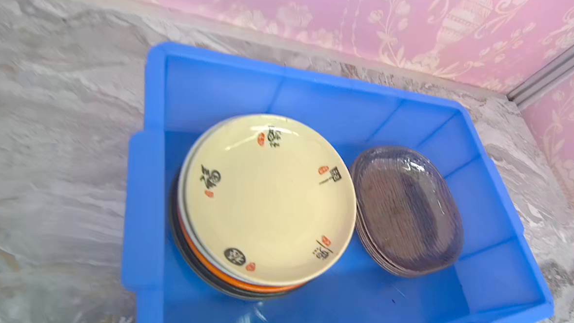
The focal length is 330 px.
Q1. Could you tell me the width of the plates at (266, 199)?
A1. 16.5 centimetres

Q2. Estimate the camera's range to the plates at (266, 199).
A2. 30.4 centimetres

